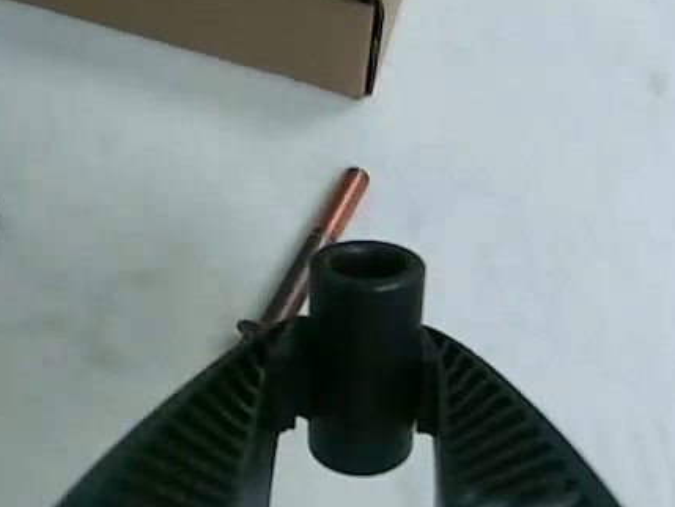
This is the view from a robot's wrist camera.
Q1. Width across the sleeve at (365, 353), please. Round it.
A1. 2 cm

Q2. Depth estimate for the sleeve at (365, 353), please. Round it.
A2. 12 cm

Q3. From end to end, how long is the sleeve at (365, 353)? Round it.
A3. 4 cm

